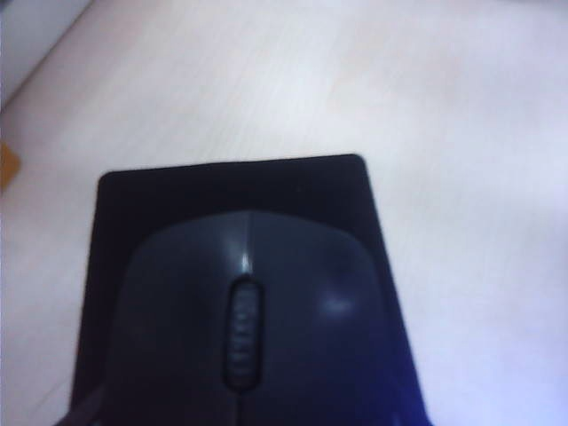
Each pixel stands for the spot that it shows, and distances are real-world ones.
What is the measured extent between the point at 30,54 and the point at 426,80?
1.006 ft

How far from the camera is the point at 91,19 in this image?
13.46 inches

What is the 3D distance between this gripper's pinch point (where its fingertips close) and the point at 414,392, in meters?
0.151

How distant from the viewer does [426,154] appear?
287 mm

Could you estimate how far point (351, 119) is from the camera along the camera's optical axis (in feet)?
0.984

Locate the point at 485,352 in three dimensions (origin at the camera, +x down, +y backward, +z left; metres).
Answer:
(0.077, -0.224, -0.108)

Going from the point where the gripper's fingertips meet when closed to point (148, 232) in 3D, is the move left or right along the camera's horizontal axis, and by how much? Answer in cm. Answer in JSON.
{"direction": "left", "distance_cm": 8.0}

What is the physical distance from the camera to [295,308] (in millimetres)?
77

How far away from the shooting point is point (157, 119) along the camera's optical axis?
0.967ft

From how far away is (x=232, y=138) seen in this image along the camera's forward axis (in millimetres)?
289

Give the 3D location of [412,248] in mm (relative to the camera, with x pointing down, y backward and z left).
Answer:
(22, -252, -76)

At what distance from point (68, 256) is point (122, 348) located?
194 mm

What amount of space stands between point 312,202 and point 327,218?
1.5 cm

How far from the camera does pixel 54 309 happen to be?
229mm

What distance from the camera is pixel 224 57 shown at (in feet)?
1.069

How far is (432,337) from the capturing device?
8.95 inches

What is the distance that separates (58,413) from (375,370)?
0.647 ft

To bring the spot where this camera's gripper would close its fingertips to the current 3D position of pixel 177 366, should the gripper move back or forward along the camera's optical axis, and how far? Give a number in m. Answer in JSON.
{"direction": "back", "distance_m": 0.022}

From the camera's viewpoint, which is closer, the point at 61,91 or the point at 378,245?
the point at 378,245

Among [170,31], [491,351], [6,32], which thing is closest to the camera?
[491,351]

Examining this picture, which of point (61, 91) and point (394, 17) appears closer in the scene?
point (61, 91)

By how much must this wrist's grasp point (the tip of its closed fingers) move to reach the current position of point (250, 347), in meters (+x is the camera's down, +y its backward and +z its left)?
(-0.014, 0.022, -0.002)

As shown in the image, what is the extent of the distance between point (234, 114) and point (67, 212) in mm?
131

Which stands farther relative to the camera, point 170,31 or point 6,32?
point 170,31

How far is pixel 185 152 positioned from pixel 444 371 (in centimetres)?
21.2

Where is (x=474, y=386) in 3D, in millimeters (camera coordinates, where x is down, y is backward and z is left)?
(92, -216, -97)

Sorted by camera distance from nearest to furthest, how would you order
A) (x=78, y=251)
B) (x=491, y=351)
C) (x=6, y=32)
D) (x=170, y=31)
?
(x=491, y=351) → (x=78, y=251) → (x=6, y=32) → (x=170, y=31)
